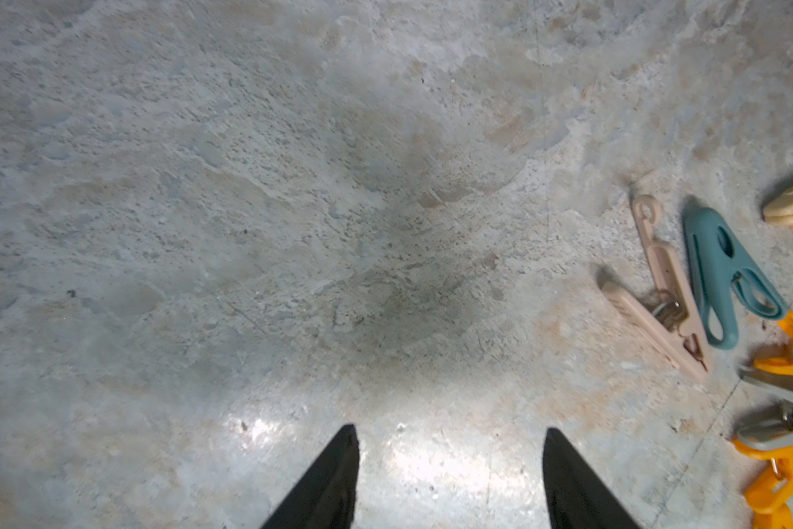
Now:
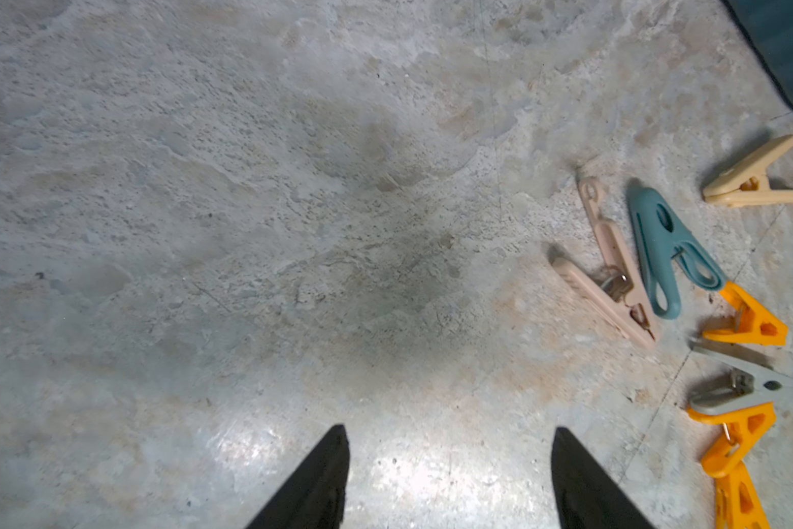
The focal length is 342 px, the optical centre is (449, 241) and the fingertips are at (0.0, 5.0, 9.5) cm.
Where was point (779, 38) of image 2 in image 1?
out of view
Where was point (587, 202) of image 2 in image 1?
[641, 222]
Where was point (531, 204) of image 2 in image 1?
[580, 222]
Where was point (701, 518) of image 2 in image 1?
out of view
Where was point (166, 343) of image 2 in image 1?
[201, 366]
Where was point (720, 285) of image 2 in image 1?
[780, 314]
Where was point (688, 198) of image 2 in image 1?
[746, 218]
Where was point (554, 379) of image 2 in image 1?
[597, 407]
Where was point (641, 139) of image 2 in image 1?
[700, 153]
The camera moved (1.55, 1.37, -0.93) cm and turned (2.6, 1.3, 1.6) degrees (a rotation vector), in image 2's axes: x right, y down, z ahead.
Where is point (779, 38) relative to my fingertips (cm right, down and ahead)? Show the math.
Same point in image 1: out of view, so can't triangulate
Estimated depth ≈ 17.4 cm
Right of the camera ≈ 16.9 cm
Down from the camera ≈ -9.7 cm
Offset = (right, down, depth) − fingertips = (16.9, -9.7, 17.4) − (0.0, 5.0, 9.5) = (16.9, -14.7, 7.9) cm
Between the fingers? no
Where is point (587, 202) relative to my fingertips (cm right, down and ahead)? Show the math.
Same point in image 1: (641, 222)
Lens distortion: small
With the camera's turn undone = (641, 222) rotated by (-2.6, -1.3, -1.6) degrees = (630, 233)
Shift in x = 630 − 587 = 43 px
Pixels from centre = 630 − 449 = 181 px
Depth = (focal length × move right − pixels from centre × move ahead) ÷ shift = (342 × 1.55 − 181 × (-0.93)) ÷ 43 = (530.1 − (-168.33)) ÷ 43 = 698.43 ÷ 43 = 16.2 cm
Right of the camera ≈ 6.5 cm
Down from the camera ≈ -1.7 cm
Offset = (right, down, depth) − fingertips = (6.5, -1.7, 16.2) − (0.0, 5.0, 9.5) = (6.5, -6.7, 6.7) cm
Between the fingers? no
